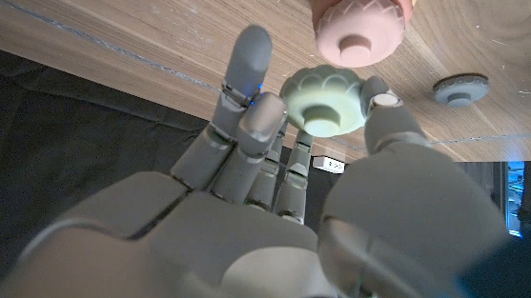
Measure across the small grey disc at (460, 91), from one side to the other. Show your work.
True span ~ 4.6 cm
Opposite edges: (458, 75), (463, 106)
Apparent span = sqrt((463 - 458)**2 + (106 - 75)**2) = 31 px
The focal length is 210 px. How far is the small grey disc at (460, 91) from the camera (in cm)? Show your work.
Depth = focal length * true span / apparent span = 210 * 4.6 / 31 = 31.2 cm
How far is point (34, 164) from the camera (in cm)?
48.4
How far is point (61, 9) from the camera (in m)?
0.302
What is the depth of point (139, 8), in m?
0.274
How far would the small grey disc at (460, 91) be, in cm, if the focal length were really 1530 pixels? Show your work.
Depth = focal length * true span / apparent span = 1530 * 4.6 / 31 = 227.0 cm
